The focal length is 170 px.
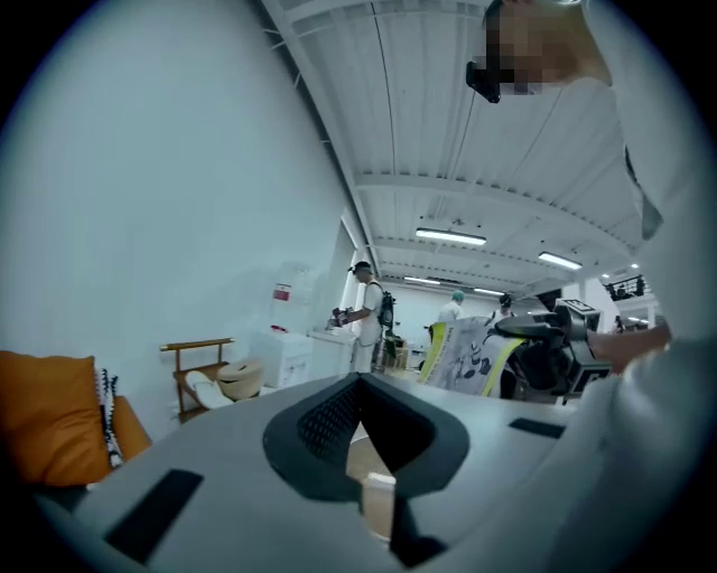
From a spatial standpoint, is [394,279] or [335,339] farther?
[394,279]

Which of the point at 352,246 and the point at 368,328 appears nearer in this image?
the point at 368,328

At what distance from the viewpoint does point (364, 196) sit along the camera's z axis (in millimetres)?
2673

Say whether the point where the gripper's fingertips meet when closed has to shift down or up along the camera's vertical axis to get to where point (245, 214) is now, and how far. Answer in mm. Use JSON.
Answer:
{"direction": "up", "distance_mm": 504}

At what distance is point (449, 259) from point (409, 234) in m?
1.454

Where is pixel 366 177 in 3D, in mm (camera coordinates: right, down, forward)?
(147, -1554, 2156)

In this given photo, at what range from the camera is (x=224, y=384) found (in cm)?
46.9

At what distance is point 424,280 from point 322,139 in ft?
14.464

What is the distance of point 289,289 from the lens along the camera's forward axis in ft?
3.410

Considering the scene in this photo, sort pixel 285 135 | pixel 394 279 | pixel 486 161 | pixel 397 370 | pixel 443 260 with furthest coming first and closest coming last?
pixel 394 279 → pixel 443 260 → pixel 397 370 → pixel 486 161 → pixel 285 135

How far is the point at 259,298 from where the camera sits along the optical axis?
1117 mm

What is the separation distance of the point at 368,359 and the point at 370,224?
2.747 meters

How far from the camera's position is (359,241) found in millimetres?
3792

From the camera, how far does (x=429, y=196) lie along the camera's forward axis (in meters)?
2.330

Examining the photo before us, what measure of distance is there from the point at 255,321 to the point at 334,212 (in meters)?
1.703

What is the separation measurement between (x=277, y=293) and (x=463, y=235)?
287.9 cm

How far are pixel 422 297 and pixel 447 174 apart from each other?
3.913 meters

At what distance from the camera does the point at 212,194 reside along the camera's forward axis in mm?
653

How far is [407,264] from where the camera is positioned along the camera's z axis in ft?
16.760

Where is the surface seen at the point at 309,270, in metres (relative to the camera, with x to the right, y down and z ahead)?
(-0.328, -0.118, 1.165)

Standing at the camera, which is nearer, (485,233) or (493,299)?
(485,233)

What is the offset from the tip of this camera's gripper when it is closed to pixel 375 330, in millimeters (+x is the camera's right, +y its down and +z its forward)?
(223, 471, 1880)

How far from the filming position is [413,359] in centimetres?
460.2

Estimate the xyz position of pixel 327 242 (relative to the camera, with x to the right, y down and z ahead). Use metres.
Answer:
(-0.368, -0.573, 2.114)

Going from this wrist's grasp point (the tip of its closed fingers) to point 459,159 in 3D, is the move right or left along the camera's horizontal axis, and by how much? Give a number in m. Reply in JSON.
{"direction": "right", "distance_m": 1.196}

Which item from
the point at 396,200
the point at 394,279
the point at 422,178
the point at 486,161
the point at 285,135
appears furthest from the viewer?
the point at 394,279

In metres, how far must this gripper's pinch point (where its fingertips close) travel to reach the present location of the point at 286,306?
1.030
